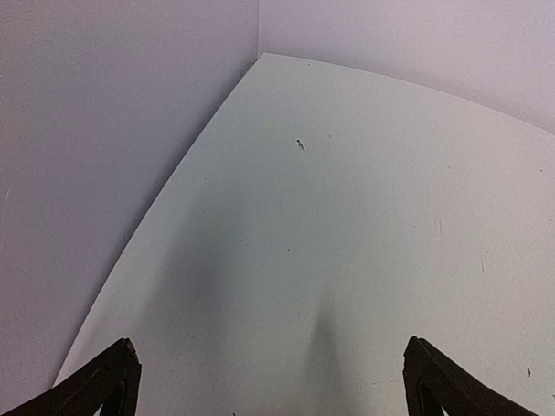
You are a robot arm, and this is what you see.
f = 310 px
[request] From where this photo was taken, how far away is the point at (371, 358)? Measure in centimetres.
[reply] Close to 15.8 centimetres.
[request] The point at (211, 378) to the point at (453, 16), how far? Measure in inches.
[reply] approx 18.1 inches
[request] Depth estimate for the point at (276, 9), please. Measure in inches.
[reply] Looks like 14.3 inches.
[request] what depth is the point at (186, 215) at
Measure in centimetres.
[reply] 21.8 centimetres.
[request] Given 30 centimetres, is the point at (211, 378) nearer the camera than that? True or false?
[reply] True.
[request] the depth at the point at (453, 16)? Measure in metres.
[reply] Somewhere near 0.307 metres.
